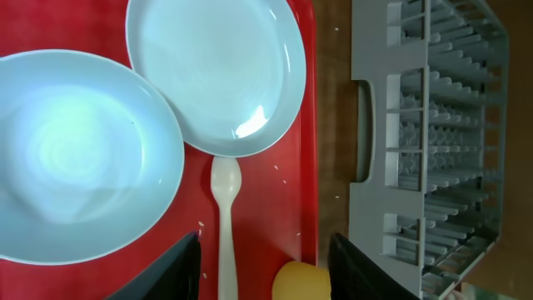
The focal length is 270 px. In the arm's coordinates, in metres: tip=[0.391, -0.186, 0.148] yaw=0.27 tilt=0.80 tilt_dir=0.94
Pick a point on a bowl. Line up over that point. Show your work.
Bowl: pixel (75, 158)
Spot straight below the gripper: (159, 198)
Error right in the image ≈ -0.046 m
Error up in the image ≈ 0.027 m
Image right, in the arm's axes = (cos(yaw), sin(yaw)) = (cos(0.27), sin(0.27)) = (0.964, 0.267)
Image up, in the arm's axes = (-sin(yaw), cos(yaw)) = (-0.267, 0.964)
Move = error right × image right + error up × image up = -0.046 × (0.964, 0.267) + 0.027 × (-0.267, 0.964) = (-0.052, 0.014) m
New position = tip + move = (0.391, -0.186) + (-0.052, 0.014) = (0.339, -0.172) m
Distance to move = √((-0.052)² + 0.014²) = 0.054 m
Already lined up (within 0.02 m)? 0.054 ≥ 0.02, so no
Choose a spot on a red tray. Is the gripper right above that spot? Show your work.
Red tray: pixel (275, 207)
Spot straight below the gripper: (159, 198)
Error right in the image ≈ 0.142 m
Error up in the image ≈ -0.031 m
Image right, in the arm's axes = (cos(yaw), sin(yaw)) = (cos(0.27), sin(0.27)) = (0.964, 0.267)
Image up, in the arm's axes = (-sin(yaw), cos(yaw)) = (-0.267, 0.964)
Move = error right × image right + error up × image up = 0.142 × (0.964, 0.267) + (-0.031) × (-0.267, 0.964) = (0.145, 0.008) m
New position = tip + move = (0.391, -0.186) + (0.145, 0.008) = (0.536, -0.178) m
Distance to move = √(0.145² + 0.008²) = 0.145 m
Lined up (within 0.02 m)? 0.145 ≥ 0.02, so no
